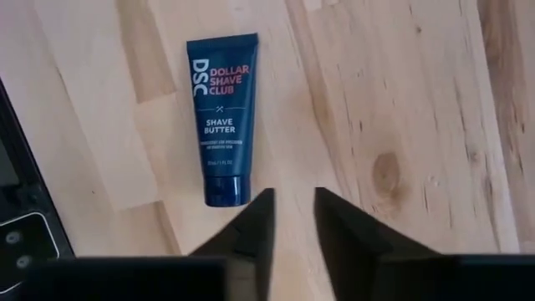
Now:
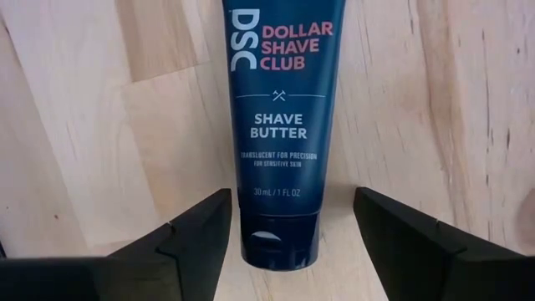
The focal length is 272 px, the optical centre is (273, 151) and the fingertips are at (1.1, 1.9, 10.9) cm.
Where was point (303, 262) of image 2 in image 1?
[239, 201]
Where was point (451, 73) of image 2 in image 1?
[324, 89]
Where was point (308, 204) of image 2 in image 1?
[238, 168]
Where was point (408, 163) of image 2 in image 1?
[305, 144]
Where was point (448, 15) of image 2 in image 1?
[317, 54]
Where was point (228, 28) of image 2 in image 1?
[191, 71]
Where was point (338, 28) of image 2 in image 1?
[254, 68]
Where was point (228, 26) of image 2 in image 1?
[191, 70]
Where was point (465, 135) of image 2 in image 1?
[336, 126]
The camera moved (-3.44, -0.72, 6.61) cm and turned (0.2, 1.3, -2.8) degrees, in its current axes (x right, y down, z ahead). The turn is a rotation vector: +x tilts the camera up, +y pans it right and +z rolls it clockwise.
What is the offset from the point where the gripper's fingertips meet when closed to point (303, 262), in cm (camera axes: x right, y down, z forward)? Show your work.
In image 1: (239, 201)
Lens distortion: small
Without the rotation = (239, 201) rotated by (-0.2, -1.3, 2.8) degrees = (230, 200)
Shift in x = 230 - 303 = -73 px
Pixels from centre = 230 - 273 = -43 px
Depth = (focal length * move right - pixels from centre * move ahead) / shift = (272 * (-3.44) - (-43) * 6.61) / (-73) = (-935.68 - (-284.23)) / (-73) = -651.45 / (-73) = 8.9 cm
Right of the camera = (x - centre x) * depth / focal length = (303 - 273) * 8.9 / 272 = 1.0 cm
Down from the camera = (y - centre y) * depth / focal length = (262 - 151) * 8.9 / 272 = 3.6 cm
From the fingertips = (right, down, depth) - fingertips = (1.0, 3.6, 8.9) - (1.1, 1.9, 10.9) = (-0.1, 1.7, -2.0) cm
Between the fingers? maybe
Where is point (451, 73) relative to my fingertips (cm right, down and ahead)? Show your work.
In image 1: (324, 89)
Lens distortion: small
Without the rotation = (324, 89) rotated by (-0.2, -1.3, 2.8) degrees = (321, 93)
Shift in x = 321 - 451 = -130 px
Pixels from centre = 321 - 273 = 48 px
Depth = (focal length * move right - pixels from centre * move ahead) / shift = (272 * (-3.44) - 48 * 6.61) / (-130) = (-935.68 - 317.28) / (-130) = -1252.96 / (-130) = 9.6 cm
Right of the camera = (x - centre x) * depth / focal length = (451 - 273) * 9.6 / 272 = 6.3 cm
Down from the camera = (y - centre y) * depth / focal length = (73 - 151) * 9.6 / 272 = -2.8 cm
From the fingertips = (right, down, depth) - fingertips = (6.3, -2.8, 9.6) - (1.1, 1.9, 10.9) = (5.2, -4.7, -1.3) cm
Between the fingers? no
